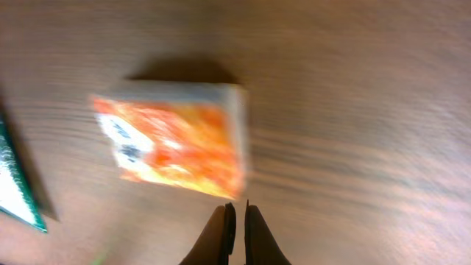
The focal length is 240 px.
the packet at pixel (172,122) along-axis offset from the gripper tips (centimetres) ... 2.4
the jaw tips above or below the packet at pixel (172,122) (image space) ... below
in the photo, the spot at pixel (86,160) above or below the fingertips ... above
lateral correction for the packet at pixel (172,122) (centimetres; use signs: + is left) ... +2.7
